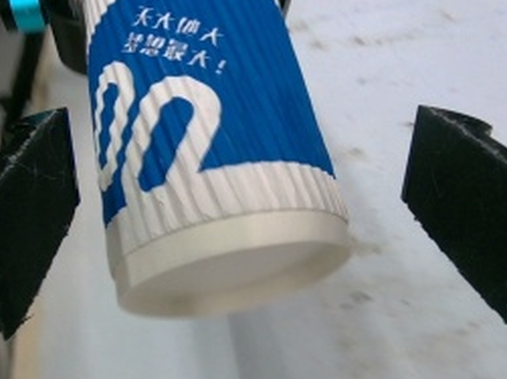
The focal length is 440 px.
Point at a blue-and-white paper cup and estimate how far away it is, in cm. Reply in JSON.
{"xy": [225, 208], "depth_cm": 9.2}
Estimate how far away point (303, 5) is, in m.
0.46
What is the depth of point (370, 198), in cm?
26.4
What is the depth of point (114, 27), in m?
0.12
